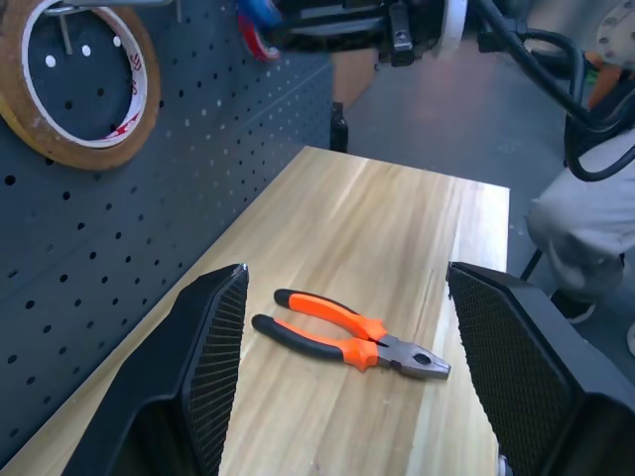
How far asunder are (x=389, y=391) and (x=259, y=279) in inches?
6.07

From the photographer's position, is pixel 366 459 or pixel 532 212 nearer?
pixel 366 459

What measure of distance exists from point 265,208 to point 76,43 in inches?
10.14

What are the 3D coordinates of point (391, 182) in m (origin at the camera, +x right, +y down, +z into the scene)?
(0.091, -0.070, 0.500)

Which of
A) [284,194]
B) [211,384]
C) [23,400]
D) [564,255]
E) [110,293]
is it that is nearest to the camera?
[211,384]

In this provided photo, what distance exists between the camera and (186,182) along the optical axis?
1.157 ft

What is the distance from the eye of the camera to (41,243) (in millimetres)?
238

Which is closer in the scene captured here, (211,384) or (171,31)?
(211,384)

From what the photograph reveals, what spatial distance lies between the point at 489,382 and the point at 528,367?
16 millimetres

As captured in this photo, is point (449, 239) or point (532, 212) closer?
point (449, 239)

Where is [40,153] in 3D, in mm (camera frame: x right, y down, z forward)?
(-156, -48, 219)

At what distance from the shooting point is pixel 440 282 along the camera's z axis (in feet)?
1.213

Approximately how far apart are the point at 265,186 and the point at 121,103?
24.8cm

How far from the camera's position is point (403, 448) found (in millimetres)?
253

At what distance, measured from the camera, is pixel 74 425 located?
0.874 ft

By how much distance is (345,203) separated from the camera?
1.518 feet

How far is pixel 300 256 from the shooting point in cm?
39.2

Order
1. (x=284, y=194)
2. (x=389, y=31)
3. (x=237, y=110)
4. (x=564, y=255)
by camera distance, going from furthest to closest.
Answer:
(x=564, y=255) → (x=284, y=194) → (x=237, y=110) → (x=389, y=31)

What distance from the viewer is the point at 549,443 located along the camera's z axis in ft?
0.209

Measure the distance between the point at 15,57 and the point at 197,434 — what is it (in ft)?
0.673

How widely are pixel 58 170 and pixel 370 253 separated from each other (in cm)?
27.0

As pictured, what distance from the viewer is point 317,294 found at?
13.97 inches

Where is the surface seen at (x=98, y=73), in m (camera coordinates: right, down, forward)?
(-0.133, -0.100, 0.236)
